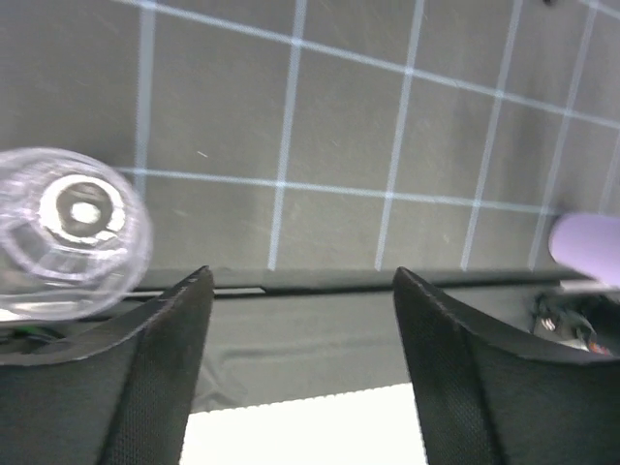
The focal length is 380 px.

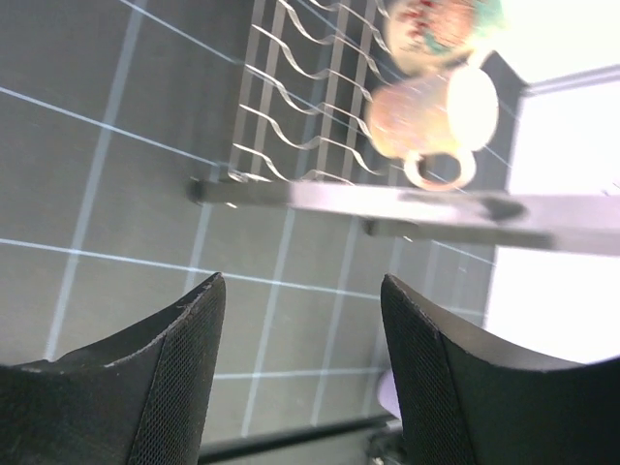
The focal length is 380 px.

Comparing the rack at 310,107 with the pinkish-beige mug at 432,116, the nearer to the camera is the pinkish-beige mug.
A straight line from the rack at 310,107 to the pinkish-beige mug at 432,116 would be 147 mm long.
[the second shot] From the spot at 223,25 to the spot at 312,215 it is 228 mm.
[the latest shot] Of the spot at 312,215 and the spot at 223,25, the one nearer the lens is the spot at 223,25.
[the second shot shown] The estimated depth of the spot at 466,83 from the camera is 374 mm.
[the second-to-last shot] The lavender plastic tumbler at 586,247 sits 404 mm from the camera.
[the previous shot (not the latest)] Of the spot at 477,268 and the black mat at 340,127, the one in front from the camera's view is the black mat at 340,127.
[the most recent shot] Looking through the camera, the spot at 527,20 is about 683 mm away.
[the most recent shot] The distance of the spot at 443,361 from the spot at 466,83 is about 365 mm.
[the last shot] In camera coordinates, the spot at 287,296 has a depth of 455 mm.
